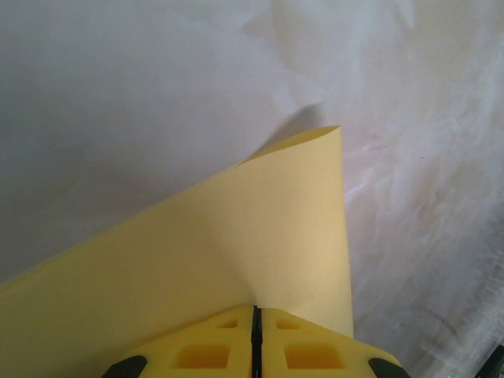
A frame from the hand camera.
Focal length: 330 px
**Is the yellow paper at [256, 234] higher or lower than the gripper's aim point in the wrist camera, and by what distance?**
Roughly 0.028 m up.

**I want to know how far the yellow paper is from the camera.**
About 0.084 m from the camera.

